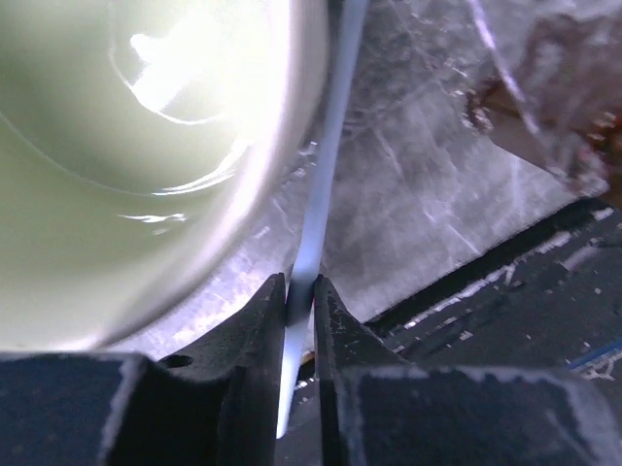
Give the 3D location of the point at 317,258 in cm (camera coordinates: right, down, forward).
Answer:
(0.2, 0.8, 13.7)

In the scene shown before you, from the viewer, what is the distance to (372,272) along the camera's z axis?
15.7 centimetres

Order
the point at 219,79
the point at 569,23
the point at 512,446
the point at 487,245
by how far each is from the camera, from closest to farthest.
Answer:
the point at 512,446 < the point at 569,23 < the point at 219,79 < the point at 487,245

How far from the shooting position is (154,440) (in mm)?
32

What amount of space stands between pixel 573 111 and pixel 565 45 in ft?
0.04

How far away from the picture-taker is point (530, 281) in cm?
15.9

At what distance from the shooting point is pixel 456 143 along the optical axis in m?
0.14

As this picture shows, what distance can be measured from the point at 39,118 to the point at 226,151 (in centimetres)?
5.5

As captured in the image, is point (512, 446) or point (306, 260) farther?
point (306, 260)

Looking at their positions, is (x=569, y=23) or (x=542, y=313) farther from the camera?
(x=542, y=313)

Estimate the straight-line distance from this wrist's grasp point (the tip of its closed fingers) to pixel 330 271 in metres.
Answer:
0.01

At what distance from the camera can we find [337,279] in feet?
0.52

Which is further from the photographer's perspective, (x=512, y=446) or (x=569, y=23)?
(x=569, y=23)

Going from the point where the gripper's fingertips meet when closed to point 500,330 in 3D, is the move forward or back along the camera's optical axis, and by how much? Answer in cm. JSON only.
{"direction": "forward", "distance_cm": 1.9}

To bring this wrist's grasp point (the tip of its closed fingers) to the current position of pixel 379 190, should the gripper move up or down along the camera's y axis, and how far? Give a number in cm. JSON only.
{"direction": "up", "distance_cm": 3.3}

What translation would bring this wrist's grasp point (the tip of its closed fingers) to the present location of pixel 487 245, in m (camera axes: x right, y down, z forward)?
(0.069, -0.014, 0.004)

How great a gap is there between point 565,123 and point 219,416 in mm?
71

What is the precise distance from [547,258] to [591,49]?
10.7 centimetres

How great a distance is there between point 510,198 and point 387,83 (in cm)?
6.0

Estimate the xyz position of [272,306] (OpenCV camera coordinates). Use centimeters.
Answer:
(-1.0, 1.9, 10.9)

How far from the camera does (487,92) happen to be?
120 millimetres

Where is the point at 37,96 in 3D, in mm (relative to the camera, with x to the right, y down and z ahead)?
(-80, -40, 123)

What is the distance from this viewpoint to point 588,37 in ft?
0.21

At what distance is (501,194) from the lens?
0.15m

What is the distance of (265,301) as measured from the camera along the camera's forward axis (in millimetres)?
112

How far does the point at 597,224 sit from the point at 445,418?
0.502ft

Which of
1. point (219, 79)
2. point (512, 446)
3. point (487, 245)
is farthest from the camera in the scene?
point (487, 245)
